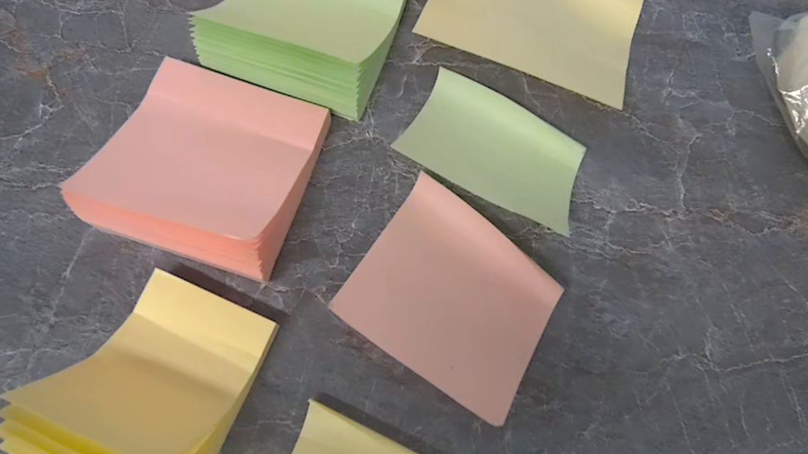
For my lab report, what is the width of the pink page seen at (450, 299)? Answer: 77 mm
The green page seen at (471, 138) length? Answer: 77 mm
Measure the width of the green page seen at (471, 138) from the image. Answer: 44 mm
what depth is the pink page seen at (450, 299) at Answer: 221 mm
